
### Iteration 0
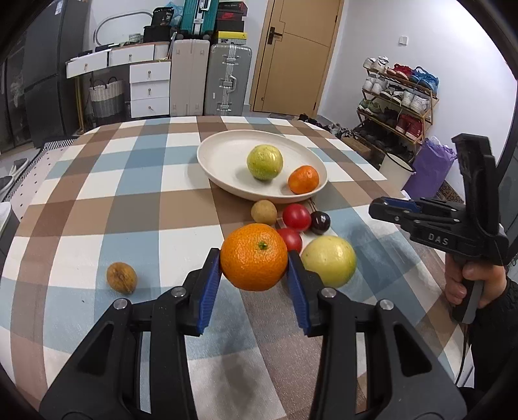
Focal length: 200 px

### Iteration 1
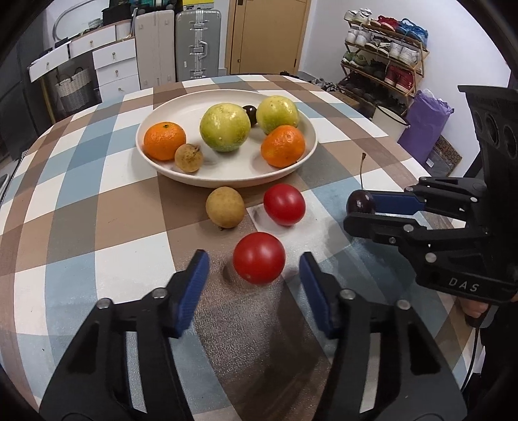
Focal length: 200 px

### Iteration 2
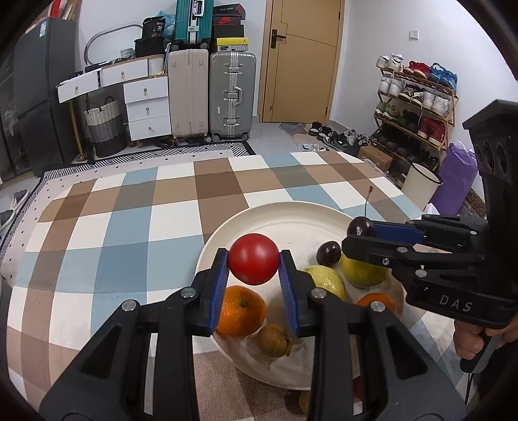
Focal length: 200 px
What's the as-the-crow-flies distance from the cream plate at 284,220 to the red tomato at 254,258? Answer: 164 millimeters
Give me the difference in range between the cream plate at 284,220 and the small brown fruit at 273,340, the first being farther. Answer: 137 millimeters
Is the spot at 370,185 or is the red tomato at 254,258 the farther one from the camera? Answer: The spot at 370,185
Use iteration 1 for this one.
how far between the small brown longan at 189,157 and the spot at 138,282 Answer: 123 millimeters
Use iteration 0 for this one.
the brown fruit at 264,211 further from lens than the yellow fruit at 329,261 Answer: Yes
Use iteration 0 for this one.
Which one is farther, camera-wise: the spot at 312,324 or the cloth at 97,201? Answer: The cloth at 97,201
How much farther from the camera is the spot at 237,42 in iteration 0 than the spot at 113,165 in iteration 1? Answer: 1235 millimeters
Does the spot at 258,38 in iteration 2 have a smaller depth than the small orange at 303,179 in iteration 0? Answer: No
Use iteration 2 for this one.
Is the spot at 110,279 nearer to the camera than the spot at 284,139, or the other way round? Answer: The spot at 110,279
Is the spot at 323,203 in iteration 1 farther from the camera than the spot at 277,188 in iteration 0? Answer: No
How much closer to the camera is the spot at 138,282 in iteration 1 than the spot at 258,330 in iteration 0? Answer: 24 millimeters
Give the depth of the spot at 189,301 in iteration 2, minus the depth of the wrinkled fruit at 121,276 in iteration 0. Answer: -69 millimeters
